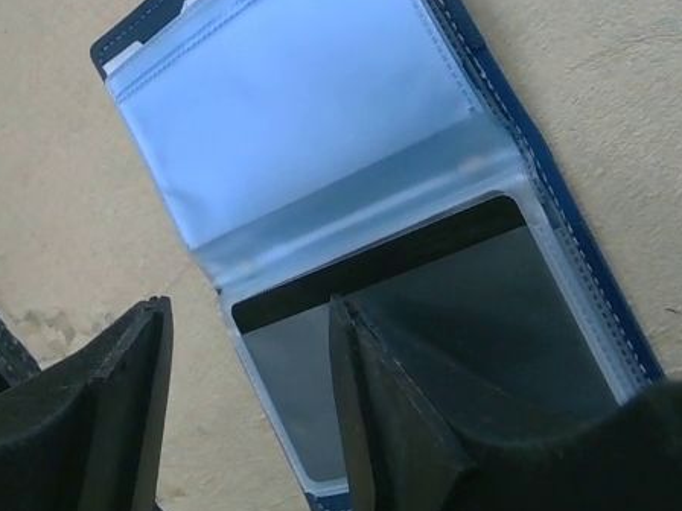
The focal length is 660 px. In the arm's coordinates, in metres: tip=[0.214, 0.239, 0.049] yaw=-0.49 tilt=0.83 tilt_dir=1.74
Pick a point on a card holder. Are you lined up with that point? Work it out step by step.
Card holder: pixel (340, 143)
Where the gripper would land if lowered vertically: (311, 249)
Offset right in the picture ≈ 0.009 m
Offset up in the picture ≈ 0.028 m
Picture right, in the arm's axes = (cos(yaw), sin(yaw)) = (cos(-0.49), sin(-0.49)) = (0.882, -0.471)
Picture up, in the arm's axes = (-sin(yaw), cos(yaw)) = (0.471, 0.882)
Move = offset right × picture right + offset up × picture up = 0.009 × (0.882, -0.471) + 0.028 × (0.471, 0.882) = (0.021, 0.020) m
Goal = tip + move = (0.214, 0.239) + (0.021, 0.020) = (0.235, 0.259) m
Distance to move = √(0.021² + 0.020²) = 0.029 m
Lined up (within 0.02 m)? 0.029 ≥ 0.02, so no
